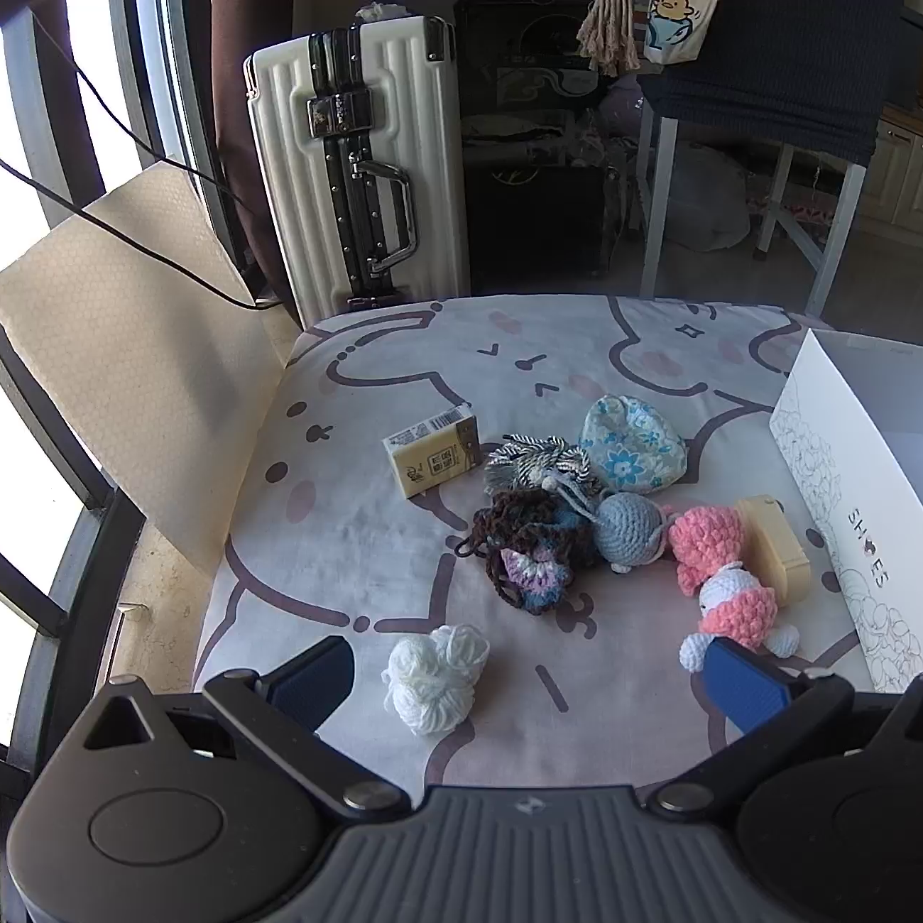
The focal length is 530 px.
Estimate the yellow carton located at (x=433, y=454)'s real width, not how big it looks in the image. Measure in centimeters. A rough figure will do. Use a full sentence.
The estimated width of the yellow carton located at (x=433, y=454) is 7 centimeters.

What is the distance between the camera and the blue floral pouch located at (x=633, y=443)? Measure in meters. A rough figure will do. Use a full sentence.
The range from the camera to the blue floral pouch located at (x=633, y=443) is 0.43 meters.

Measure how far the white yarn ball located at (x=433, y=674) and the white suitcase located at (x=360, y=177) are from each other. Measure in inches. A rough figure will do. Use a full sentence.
The distance from the white yarn ball located at (x=433, y=674) to the white suitcase located at (x=360, y=177) is 21 inches.

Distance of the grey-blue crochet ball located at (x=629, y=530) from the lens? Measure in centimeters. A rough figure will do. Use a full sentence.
In this image, the depth of the grey-blue crochet ball located at (x=629, y=530) is roughly 35 centimeters.

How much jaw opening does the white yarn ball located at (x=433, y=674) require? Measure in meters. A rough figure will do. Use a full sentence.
In reality, the white yarn ball located at (x=433, y=674) is 0.06 meters wide.

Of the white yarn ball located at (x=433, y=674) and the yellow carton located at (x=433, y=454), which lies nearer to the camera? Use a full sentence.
Weighing the white yarn ball located at (x=433, y=674) against the yellow carton located at (x=433, y=454) for camera distance, the nearer is the white yarn ball.

